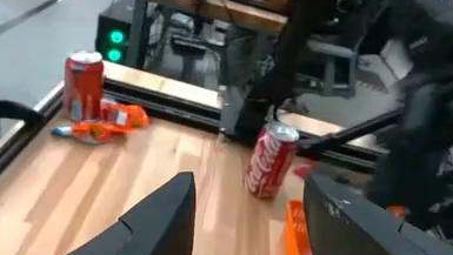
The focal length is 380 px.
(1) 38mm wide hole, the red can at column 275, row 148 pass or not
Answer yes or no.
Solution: no
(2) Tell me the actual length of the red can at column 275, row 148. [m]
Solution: 0.132m
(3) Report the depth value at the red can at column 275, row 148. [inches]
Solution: 23.6in
